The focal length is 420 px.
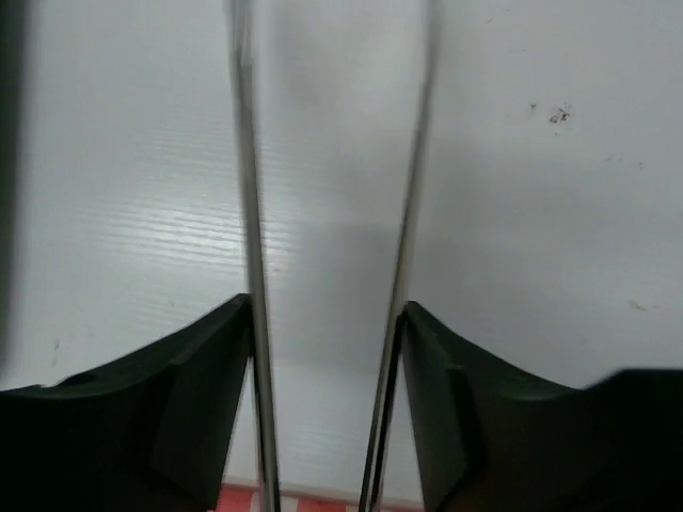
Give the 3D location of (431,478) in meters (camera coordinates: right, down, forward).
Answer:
(0.021, 0.051, 0.097)

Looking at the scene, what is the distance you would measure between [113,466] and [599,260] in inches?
9.99

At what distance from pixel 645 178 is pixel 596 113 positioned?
46mm

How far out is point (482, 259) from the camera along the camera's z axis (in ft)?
0.782

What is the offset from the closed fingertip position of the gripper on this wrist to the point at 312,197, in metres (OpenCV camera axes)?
(-0.011, -0.052, 0.087)

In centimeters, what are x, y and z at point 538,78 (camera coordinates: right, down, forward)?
(10.9, -10.0, 22.9)

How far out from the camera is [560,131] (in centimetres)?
23.2

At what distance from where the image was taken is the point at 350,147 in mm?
234

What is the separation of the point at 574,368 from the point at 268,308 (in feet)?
0.596

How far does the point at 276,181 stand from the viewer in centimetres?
23.6

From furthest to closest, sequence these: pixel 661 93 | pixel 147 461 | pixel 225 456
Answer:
pixel 661 93 > pixel 225 456 > pixel 147 461

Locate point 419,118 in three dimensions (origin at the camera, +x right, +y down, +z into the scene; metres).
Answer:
(0.044, -0.078, 0.232)

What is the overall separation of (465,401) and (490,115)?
0.202 m

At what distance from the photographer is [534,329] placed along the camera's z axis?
241mm

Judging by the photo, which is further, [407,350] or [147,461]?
[407,350]

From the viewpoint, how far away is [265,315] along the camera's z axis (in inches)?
9.46

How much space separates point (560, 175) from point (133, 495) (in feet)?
0.799

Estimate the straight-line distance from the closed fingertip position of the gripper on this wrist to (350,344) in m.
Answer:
0.100

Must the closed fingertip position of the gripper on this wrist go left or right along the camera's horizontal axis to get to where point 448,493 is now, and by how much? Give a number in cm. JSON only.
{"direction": "right", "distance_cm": 2.7}

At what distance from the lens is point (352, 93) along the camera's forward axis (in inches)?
9.13

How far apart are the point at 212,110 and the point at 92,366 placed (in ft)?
0.544

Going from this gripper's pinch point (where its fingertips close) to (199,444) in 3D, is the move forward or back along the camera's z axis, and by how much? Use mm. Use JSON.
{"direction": "back", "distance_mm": 53}

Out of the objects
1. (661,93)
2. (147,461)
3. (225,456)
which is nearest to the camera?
(147,461)

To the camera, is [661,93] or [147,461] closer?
[147,461]

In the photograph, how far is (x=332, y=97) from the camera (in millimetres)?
232

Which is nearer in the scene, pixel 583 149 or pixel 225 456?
pixel 225 456

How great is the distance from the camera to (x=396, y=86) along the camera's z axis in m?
0.231
